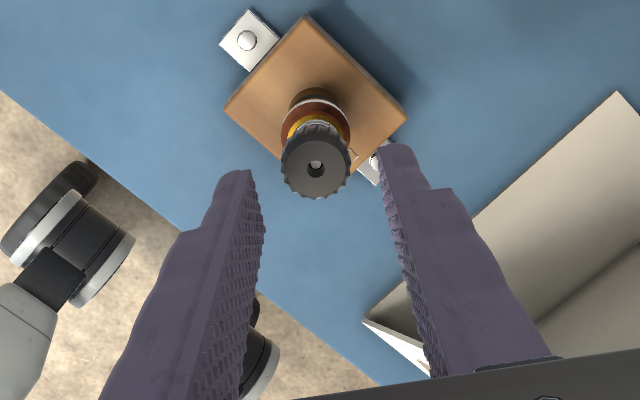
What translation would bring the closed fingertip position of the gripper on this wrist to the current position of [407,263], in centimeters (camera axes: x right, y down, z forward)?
(2.0, 1.8, -7.0)

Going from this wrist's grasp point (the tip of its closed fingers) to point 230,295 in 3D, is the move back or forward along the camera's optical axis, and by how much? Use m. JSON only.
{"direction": "back", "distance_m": 0.064}

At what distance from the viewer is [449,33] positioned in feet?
1.01

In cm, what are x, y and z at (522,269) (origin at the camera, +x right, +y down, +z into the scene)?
(12.0, 4.1, 35.8)

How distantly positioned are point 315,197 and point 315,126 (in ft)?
0.09

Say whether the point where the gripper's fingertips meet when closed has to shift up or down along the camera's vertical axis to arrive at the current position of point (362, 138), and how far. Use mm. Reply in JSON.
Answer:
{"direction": "up", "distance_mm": 27}

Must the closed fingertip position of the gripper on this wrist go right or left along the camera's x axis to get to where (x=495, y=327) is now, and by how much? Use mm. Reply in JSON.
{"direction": "right", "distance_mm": 30}

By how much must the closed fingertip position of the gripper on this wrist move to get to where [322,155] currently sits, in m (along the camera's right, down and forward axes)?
(0.001, -0.013, 0.013)

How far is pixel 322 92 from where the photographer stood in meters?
0.28

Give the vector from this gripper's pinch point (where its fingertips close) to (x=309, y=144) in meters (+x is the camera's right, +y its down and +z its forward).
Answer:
(-0.004, -0.017, 0.011)

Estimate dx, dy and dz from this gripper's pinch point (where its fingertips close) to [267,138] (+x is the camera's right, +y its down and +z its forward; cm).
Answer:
(-2.6, -2.7, 9.2)

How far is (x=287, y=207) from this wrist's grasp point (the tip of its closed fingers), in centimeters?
13.8

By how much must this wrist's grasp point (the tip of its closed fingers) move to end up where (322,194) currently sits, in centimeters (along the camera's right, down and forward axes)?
(0.1, 0.2, 1.8)

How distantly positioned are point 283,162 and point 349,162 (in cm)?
2.4

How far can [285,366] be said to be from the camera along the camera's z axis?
53.83 inches

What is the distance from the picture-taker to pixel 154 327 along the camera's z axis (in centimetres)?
12.1

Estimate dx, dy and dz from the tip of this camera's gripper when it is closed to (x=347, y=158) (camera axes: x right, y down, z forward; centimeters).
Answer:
(1.0, -1.2, 1.5)

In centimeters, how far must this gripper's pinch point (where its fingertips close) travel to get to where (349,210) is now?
13.9

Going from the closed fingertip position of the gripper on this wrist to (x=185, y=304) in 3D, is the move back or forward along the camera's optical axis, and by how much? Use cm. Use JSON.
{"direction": "back", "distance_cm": 8.2}

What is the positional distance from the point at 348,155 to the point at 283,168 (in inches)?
0.97
